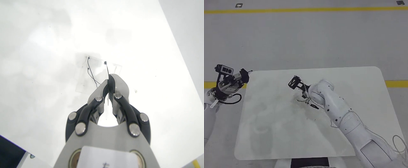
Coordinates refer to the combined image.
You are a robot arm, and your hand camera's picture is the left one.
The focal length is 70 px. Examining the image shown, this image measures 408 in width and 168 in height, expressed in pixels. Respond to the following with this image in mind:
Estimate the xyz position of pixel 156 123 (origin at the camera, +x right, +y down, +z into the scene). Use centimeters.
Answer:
(18.5, 16.9, 26.8)

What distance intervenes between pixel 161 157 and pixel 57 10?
637mm

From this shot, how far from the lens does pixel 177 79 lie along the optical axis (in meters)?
0.239

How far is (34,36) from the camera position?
17.4 cm

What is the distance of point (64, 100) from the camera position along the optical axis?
0.215m

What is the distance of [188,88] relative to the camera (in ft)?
0.817

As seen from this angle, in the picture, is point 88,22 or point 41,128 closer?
point 88,22

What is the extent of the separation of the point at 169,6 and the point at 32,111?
0.481m

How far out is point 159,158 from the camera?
30.8 cm

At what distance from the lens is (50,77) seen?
197mm

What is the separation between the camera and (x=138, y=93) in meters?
0.236

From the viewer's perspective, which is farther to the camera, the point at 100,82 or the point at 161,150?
the point at 161,150

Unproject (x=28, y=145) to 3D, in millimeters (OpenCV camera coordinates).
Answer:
(-262, 219, 231)

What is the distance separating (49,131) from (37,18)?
321mm

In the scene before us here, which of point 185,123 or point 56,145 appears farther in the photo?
point 185,123

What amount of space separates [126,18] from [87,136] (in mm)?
254

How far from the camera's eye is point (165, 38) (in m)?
0.209

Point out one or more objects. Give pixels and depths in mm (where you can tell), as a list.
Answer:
- thin black zip tie (107, 70)
- clear plastic sheet (82, 82)
- small white scrap (136, 90): 234 mm
